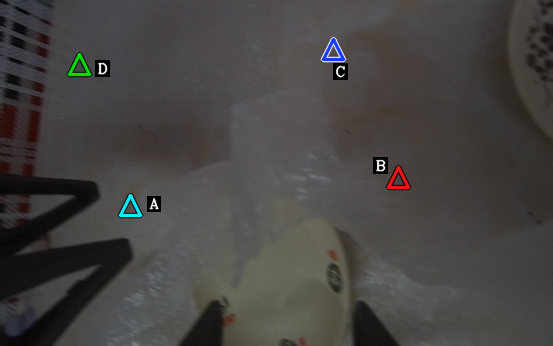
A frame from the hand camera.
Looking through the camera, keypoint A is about 328 mm away.
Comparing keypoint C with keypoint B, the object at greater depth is keypoint C.
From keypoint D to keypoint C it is 472 mm.
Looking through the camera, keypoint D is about 461 mm away.
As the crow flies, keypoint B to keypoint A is 308 mm.
